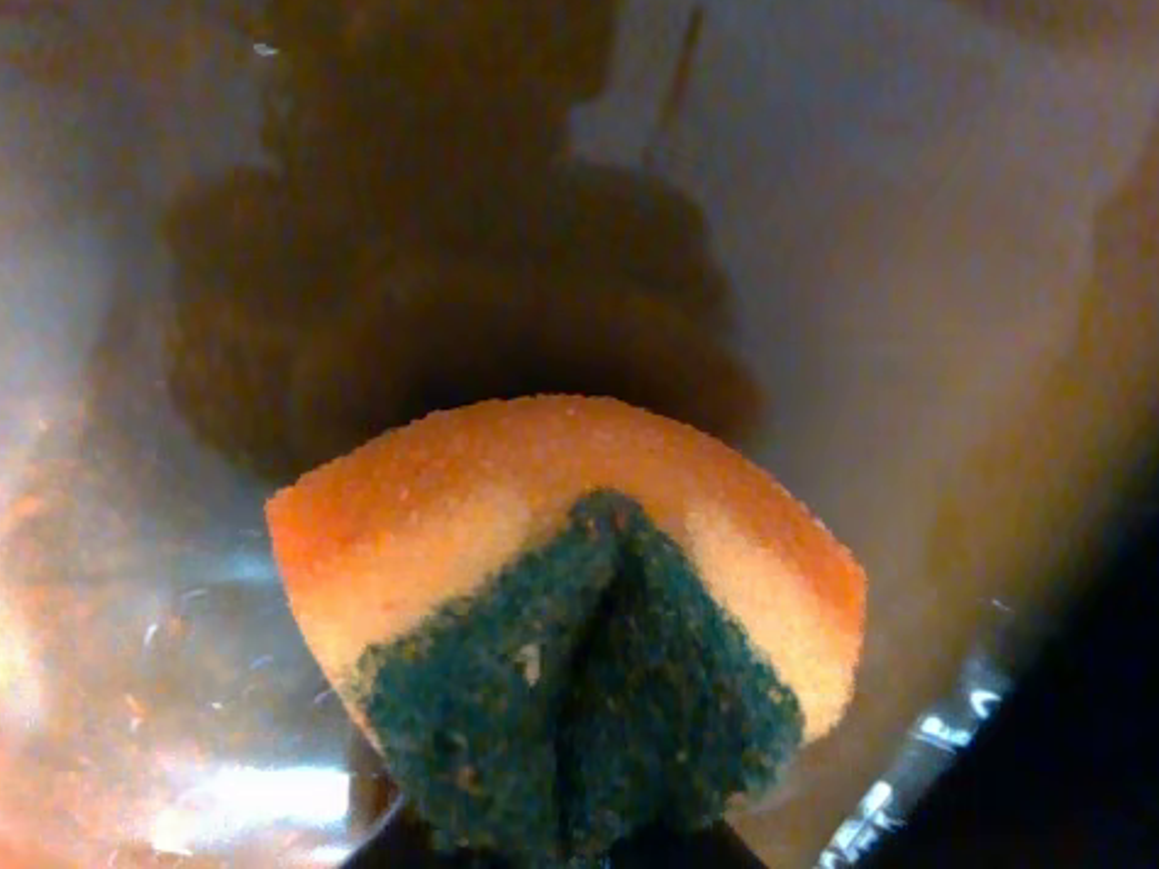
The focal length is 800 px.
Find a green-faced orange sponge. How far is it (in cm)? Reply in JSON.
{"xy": [577, 596], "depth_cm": 6.5}
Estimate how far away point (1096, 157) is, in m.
0.083
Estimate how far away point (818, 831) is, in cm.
12.9
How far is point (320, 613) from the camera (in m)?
0.066
